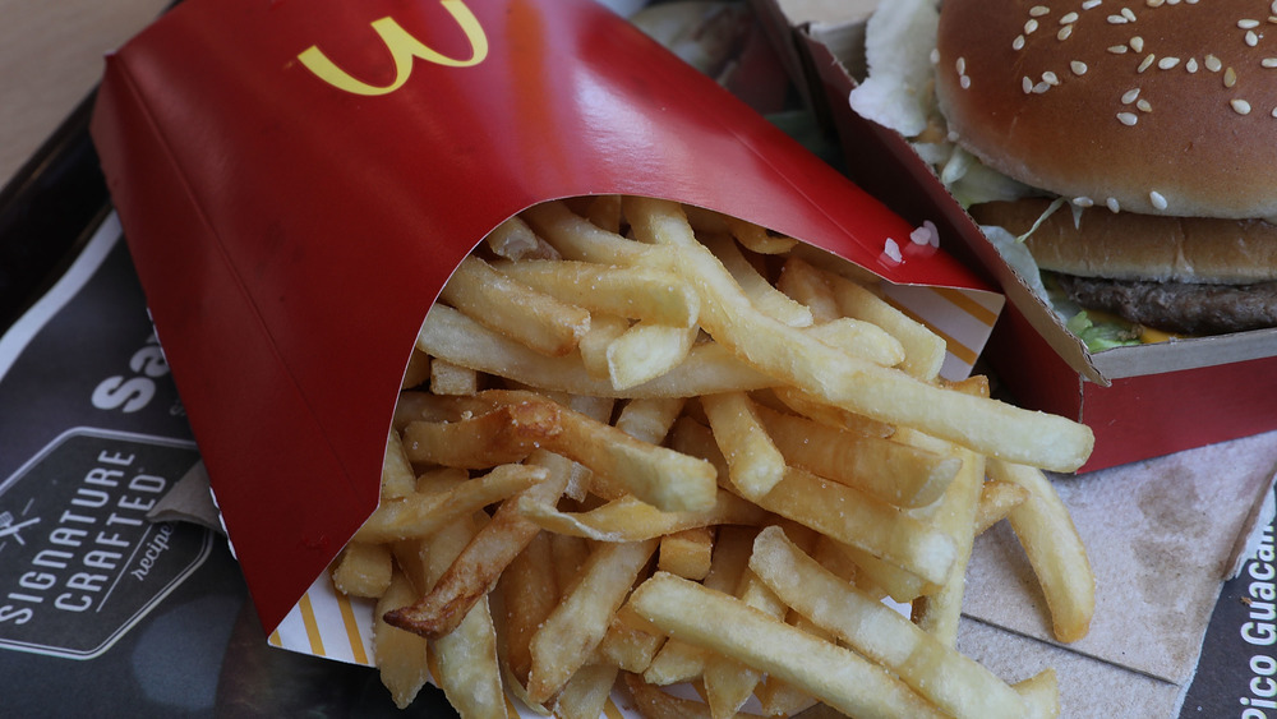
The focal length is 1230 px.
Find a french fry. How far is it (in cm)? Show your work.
Position in the image: (849, 370)
Edges: (551, 240), (1072, 470)
Size in the image = √((1072 − 551)² + (470 − 240)²) = 570 px
Physical size ≈ 8.0 cm
Depth = focal length × physical size ÷ size in the image = 1230 × 8.0 ÷ 570 = 17.3 cm
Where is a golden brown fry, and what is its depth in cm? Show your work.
Position in the image: (483, 557)
Edges: (416, 632), (567, 460)
Size in the image = √((567 − 416)² + (632 − 460)²) = 229 px
Physical size ≈ 3.3 cm
Depth = focal length × physical size ÷ size in the image = 1230 × 3.3 ÷ 229 = 17.7 cm
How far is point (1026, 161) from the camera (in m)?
0.228
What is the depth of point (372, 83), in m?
0.226
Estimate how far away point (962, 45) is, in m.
0.241
